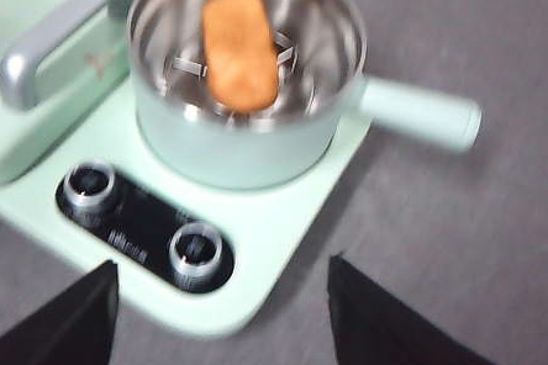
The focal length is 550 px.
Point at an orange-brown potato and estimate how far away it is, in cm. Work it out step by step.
Pixel: (241, 53)
Opposite edges: (205, 53), (273, 48)
Size in the image = sqrt((273 - 205)^2 + (53 - 48)^2) = 68 px
Physical size ≈ 4.5 cm
Distance from the camera = focal length * physical size / size in the image = 550 * 4.5 / 68 = 36.4 cm
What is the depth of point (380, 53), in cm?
55.0
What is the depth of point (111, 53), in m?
0.418
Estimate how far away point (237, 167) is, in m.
0.364
